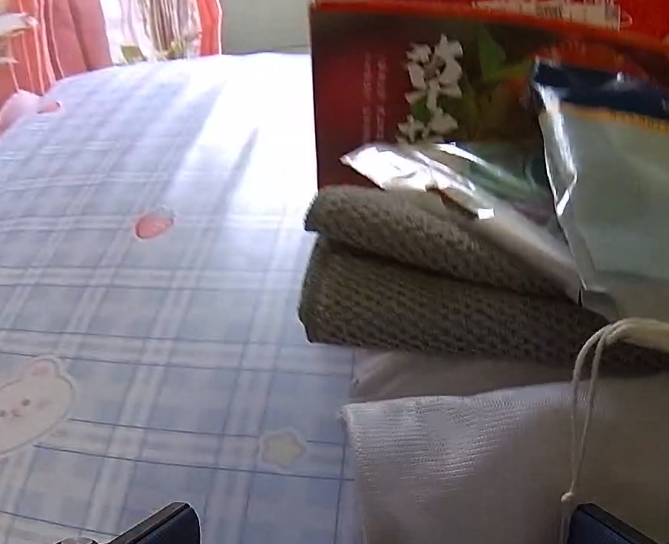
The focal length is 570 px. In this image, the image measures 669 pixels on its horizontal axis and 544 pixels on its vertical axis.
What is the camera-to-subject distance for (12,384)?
0.818 feet

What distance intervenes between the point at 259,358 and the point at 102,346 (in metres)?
0.082

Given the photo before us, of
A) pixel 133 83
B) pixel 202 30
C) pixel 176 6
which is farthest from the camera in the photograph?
pixel 202 30

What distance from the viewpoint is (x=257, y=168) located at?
0.379 meters

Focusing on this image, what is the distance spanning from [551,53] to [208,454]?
9.16 inches

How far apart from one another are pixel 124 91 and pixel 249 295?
0.331 metres

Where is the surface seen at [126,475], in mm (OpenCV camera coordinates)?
(-87, 80, 212)

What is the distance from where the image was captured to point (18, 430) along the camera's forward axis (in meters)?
0.229

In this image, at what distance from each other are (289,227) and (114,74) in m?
0.365

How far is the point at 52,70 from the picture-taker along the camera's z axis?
1.888ft

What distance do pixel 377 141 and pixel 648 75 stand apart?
140 millimetres

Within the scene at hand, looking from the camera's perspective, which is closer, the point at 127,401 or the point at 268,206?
the point at 127,401

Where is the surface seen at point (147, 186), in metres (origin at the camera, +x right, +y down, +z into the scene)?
(-0.126, -0.061, 0.371)

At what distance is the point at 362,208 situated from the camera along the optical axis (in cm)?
18.9

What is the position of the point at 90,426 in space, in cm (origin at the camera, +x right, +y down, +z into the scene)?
(-11.0, 6.4, 23.1)

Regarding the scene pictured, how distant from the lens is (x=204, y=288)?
293 millimetres

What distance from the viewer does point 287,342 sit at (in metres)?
0.263

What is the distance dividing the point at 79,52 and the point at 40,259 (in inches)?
16.95

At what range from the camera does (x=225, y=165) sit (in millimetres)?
385

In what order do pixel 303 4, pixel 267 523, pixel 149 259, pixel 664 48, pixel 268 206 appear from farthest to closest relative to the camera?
1. pixel 303 4
2. pixel 268 206
3. pixel 149 259
4. pixel 664 48
5. pixel 267 523

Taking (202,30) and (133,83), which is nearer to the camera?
(133,83)

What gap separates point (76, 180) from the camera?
1.264 feet

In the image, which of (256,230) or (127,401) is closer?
(127,401)
